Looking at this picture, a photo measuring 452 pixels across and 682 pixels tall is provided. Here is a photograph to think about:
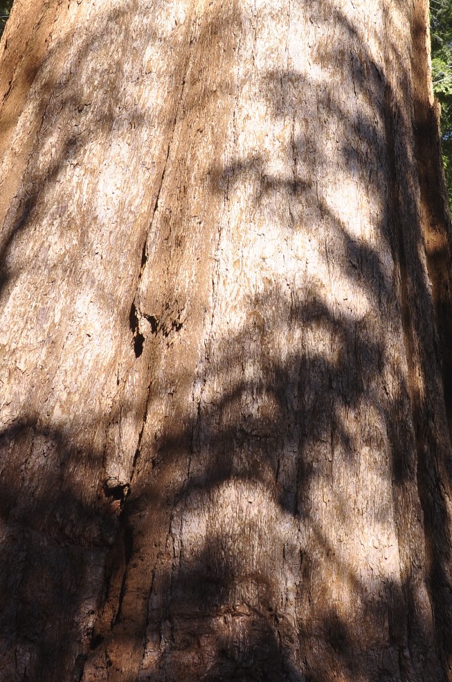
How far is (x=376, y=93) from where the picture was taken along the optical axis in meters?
3.08

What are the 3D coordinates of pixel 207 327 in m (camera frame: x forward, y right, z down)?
(2.56, -0.05, -0.04)

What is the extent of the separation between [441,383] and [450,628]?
2.64ft

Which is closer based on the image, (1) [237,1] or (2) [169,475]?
(2) [169,475]

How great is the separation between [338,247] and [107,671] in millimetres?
1292

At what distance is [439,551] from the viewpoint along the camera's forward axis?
2.78 m

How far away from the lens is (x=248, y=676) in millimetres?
2216

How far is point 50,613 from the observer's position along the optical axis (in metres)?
2.36

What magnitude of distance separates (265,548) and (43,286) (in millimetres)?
997

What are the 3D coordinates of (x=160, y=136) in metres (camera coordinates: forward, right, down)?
(2.90, -0.21, -0.65)

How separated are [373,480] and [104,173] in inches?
48.7

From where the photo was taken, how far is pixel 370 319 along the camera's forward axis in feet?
8.79

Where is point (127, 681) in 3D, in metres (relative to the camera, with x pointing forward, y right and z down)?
(2.25, -0.23, 0.78)

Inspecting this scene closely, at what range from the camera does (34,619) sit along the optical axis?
235 cm

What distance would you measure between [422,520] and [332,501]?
0.41 m

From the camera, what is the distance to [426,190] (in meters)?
3.54

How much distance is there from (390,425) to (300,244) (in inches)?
22.8

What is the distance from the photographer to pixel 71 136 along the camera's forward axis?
2.92 m

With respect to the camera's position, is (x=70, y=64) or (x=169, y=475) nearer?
(x=169, y=475)

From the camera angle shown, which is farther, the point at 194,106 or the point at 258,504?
the point at 194,106

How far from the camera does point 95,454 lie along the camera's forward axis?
8.24 feet
